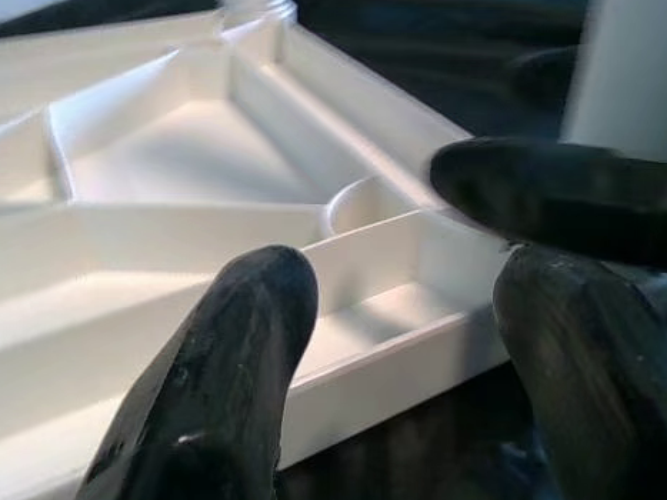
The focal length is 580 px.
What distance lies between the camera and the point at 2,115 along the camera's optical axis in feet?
0.905

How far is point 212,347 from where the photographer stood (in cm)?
6.9

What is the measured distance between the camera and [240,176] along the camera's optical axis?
0.250 m

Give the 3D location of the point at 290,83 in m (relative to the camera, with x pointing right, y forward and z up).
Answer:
(-0.023, 0.317, 0.090)

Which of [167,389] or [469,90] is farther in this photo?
[469,90]

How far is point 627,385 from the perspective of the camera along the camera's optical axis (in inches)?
2.40

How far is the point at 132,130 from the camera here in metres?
0.285

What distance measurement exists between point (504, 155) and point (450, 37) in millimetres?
296

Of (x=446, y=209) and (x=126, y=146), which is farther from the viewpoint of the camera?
(x=126, y=146)

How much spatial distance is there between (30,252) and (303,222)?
8.6cm

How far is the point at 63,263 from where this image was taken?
192mm

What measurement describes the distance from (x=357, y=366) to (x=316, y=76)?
218 mm

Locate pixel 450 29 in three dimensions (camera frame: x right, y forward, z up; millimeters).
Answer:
(87, 430, 165)

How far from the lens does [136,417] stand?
0.063 metres

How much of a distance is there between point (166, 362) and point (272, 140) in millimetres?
222

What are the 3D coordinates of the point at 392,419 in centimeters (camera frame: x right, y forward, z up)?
(1.7, 16.5, -4.8)

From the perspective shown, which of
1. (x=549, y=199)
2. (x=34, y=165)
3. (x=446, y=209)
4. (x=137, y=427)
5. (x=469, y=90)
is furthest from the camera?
(x=469, y=90)

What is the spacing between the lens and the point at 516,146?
15.3 cm

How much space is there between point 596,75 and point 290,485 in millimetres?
141

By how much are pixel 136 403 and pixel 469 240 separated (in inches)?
5.43

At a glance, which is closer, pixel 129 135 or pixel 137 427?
pixel 137 427

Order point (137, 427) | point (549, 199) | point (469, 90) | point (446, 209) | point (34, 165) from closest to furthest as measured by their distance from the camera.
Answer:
point (137, 427) < point (549, 199) < point (446, 209) < point (34, 165) < point (469, 90)

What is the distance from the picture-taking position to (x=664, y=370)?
6.1 centimetres
